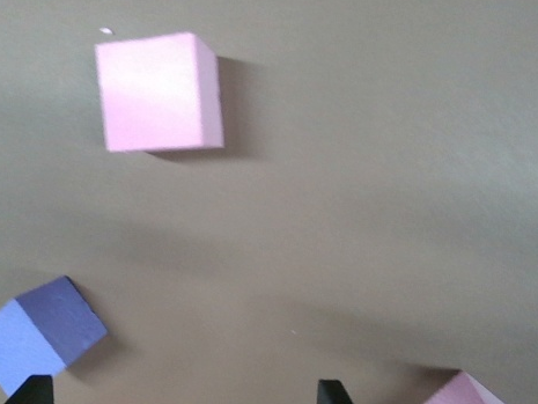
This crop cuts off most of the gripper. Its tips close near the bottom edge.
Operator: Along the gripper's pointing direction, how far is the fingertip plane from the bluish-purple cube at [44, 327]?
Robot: The bluish-purple cube at [44, 327] is 144 millimeters ahead.
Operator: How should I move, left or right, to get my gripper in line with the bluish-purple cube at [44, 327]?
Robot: Left, I think.
